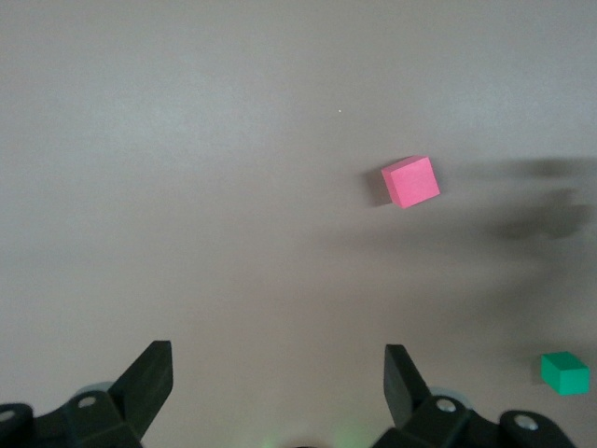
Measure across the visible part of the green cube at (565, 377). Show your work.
True span ≈ 7.2 cm
Opposite edges: (565, 352), (565, 394)
Apparent span = 394 − 352 = 42 px
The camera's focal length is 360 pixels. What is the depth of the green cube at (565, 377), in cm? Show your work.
Distance = focal length × true span ÷ apparent span = 360 × 7.2 ÷ 42 = 61.7 cm
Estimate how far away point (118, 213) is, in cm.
59.9
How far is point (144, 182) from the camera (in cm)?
58.8
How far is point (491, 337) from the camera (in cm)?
65.2
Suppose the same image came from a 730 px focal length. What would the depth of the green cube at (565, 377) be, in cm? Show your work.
Distance = focal length × true span ÷ apparent span = 730 × 7.2 ÷ 42 = 125.1 cm
